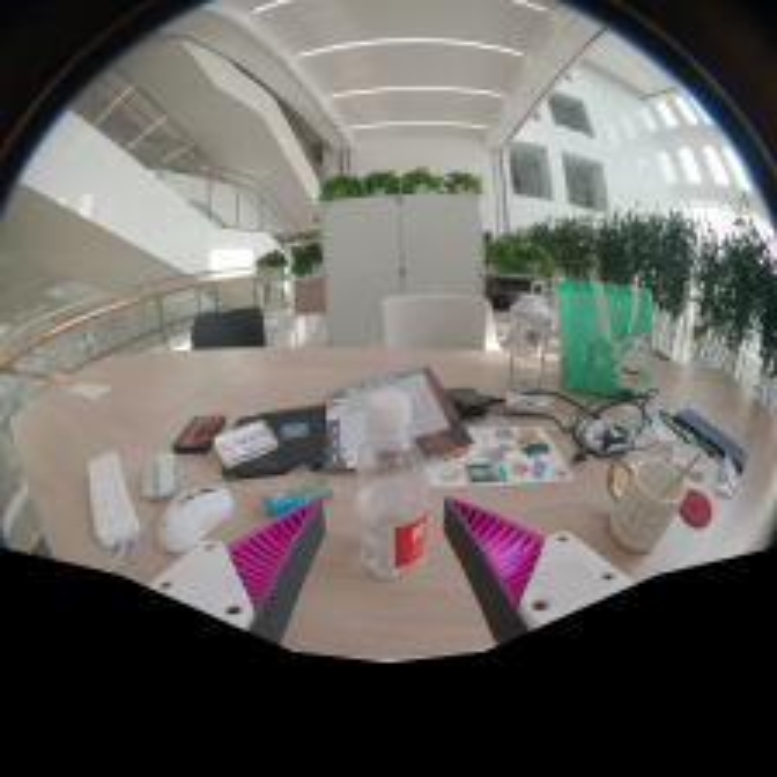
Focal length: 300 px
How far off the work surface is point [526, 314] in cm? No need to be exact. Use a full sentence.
Point [526, 314] is 18 centimetres above the work surface.
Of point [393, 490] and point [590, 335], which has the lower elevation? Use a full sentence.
Of point [393, 490] and point [590, 335], point [393, 490] is lower.
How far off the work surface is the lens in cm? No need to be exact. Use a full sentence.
The camera is 26 centimetres above the work surface.
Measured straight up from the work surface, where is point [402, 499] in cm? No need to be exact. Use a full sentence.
Relative to the work surface, the height of point [402, 499] is 11 centimetres.
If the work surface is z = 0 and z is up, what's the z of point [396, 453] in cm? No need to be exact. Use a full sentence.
Measured up from the work surface, point [396, 453] is at 14 centimetres.
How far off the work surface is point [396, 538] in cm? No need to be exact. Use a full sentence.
Measured up from the work surface, point [396, 538] is at 7 centimetres.
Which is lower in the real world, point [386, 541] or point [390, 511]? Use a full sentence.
Of point [386, 541] and point [390, 511], point [386, 541] is lower.
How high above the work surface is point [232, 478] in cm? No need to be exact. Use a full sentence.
Relative to the work surface, the height of point [232, 478] is 0 centimetres.
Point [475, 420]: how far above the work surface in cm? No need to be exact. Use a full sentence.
Measured up from the work surface, point [475, 420] is at 0 centimetres.
